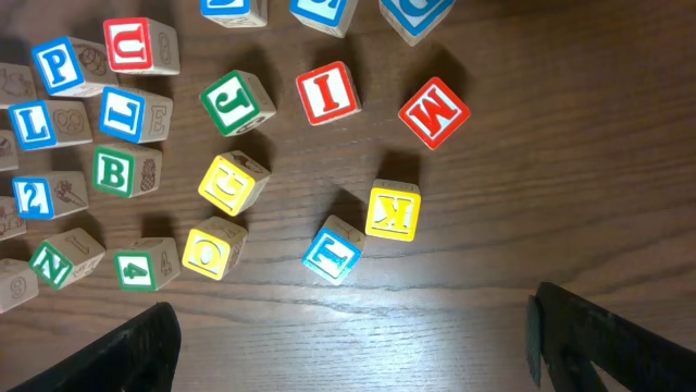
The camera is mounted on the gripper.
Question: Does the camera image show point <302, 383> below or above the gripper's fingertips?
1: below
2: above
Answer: 1

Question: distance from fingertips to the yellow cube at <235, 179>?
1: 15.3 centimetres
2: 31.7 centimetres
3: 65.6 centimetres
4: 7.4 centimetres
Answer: 1

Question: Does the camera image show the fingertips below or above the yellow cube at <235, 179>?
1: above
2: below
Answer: 2

